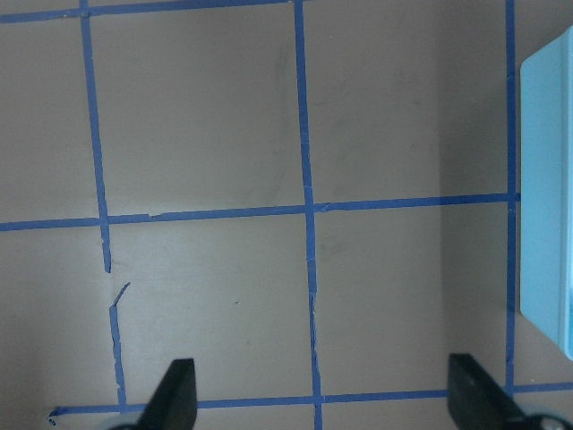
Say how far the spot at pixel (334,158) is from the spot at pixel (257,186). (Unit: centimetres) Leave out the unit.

9.7

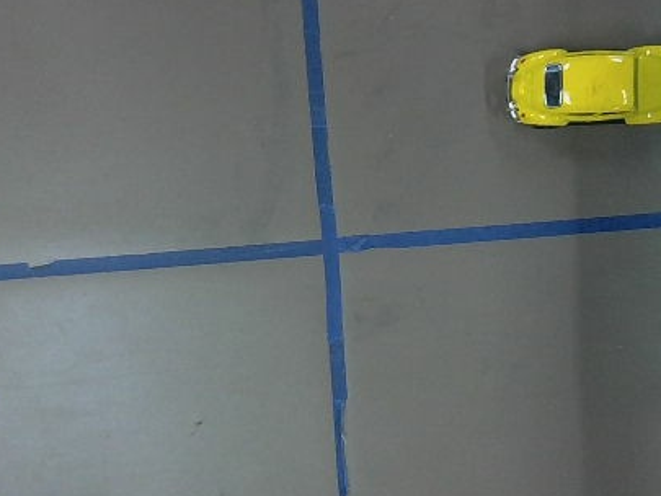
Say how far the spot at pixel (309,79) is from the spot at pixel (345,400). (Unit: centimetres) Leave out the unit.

21.1

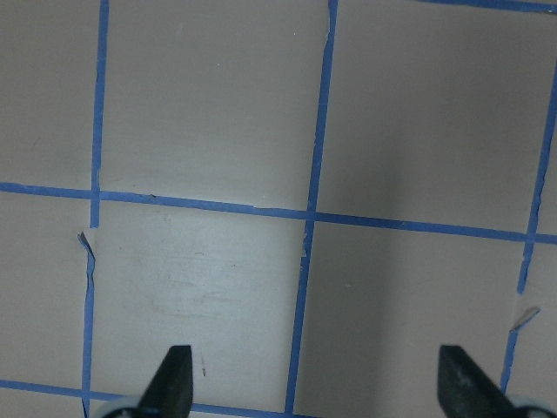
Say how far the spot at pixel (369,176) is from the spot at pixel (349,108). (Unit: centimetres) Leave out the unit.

7.6

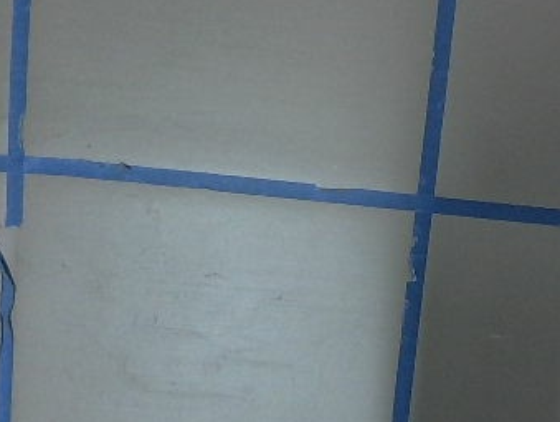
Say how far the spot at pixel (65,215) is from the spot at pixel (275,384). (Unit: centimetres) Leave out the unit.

16.0

